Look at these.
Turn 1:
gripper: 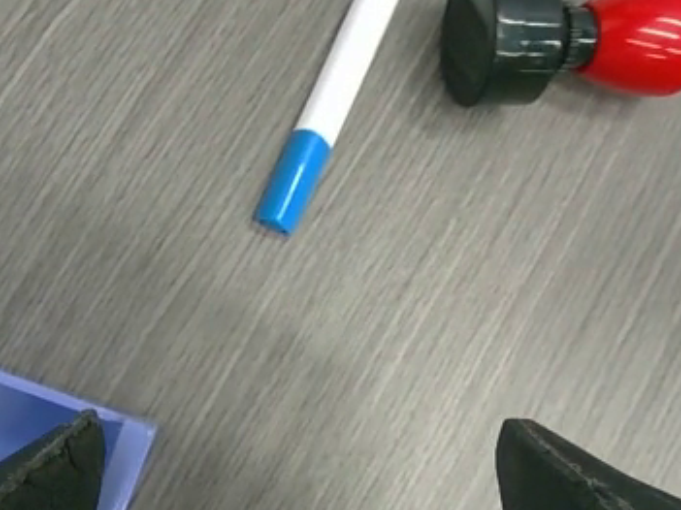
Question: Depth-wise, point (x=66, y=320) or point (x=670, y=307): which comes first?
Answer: point (x=66, y=320)

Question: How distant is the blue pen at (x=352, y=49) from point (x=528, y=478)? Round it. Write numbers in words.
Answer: sixteen centimetres

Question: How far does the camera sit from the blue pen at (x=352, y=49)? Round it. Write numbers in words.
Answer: twenty-four centimetres

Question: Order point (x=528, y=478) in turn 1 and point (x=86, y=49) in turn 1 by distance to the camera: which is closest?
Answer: point (x=528, y=478) in turn 1

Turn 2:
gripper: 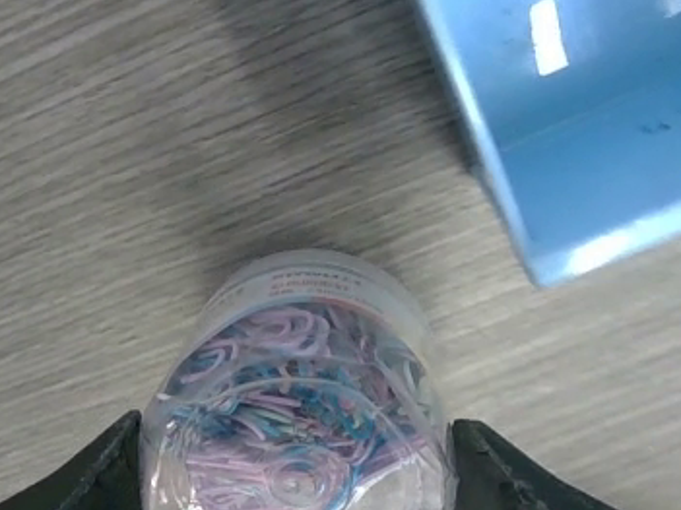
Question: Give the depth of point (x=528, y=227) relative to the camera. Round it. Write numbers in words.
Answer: twelve centimetres

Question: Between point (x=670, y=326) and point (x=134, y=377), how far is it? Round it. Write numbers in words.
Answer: fourteen centimetres

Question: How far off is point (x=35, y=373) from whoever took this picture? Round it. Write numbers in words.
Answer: twenty centimetres

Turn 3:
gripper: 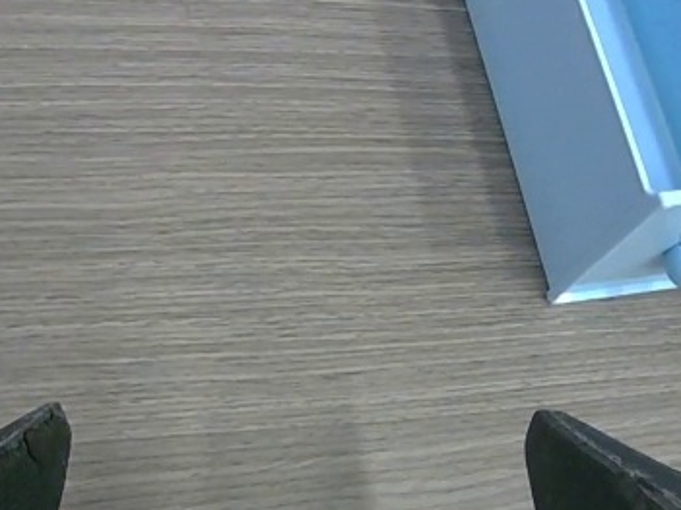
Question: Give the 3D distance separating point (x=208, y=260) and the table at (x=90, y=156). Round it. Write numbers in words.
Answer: five centimetres

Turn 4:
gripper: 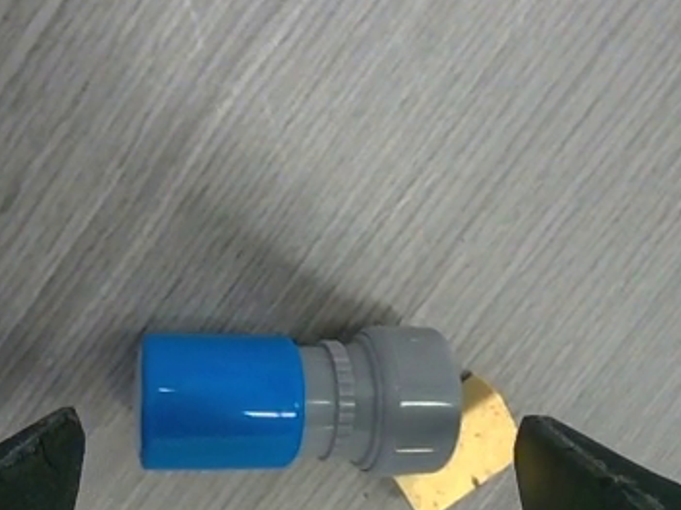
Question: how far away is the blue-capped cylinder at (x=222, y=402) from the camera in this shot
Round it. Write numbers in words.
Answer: fourteen centimetres

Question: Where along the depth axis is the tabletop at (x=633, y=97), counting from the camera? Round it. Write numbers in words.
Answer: nineteen centimetres

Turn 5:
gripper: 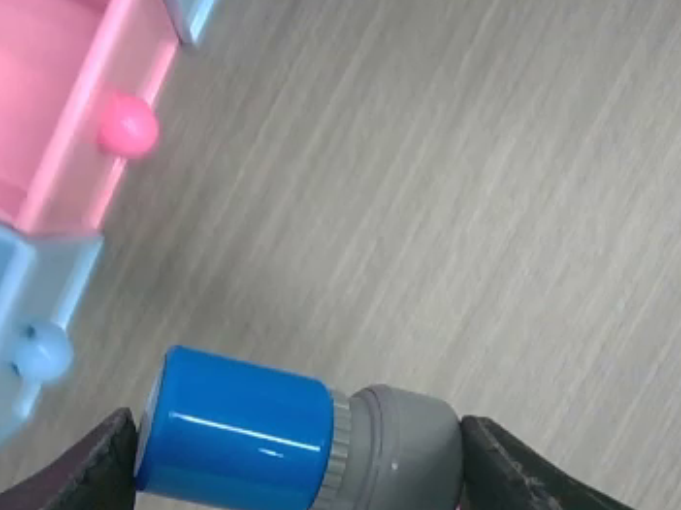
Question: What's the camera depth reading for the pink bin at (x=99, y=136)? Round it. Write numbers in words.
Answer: twenty-two centimetres

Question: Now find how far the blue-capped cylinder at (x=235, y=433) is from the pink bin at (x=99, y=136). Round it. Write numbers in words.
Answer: thirteen centimetres

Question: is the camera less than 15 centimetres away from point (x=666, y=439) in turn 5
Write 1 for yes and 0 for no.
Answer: 0

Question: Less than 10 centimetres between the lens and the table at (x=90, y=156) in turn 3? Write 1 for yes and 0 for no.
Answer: 0

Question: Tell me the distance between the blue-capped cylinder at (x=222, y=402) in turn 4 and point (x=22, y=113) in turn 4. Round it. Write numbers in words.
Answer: six centimetres

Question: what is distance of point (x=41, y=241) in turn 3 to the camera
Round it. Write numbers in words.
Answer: twenty-four centimetres

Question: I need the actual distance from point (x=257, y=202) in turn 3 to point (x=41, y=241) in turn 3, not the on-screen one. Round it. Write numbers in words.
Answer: seven centimetres

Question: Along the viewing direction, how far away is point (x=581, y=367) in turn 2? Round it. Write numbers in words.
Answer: twenty centimetres

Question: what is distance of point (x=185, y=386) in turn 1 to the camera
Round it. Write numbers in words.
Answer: twenty-two centimetres

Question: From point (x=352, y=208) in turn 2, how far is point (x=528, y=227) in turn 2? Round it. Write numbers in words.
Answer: seven centimetres

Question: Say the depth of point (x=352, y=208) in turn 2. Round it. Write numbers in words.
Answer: nineteen centimetres

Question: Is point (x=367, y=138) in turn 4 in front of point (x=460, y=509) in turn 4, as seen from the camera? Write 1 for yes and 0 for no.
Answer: 1

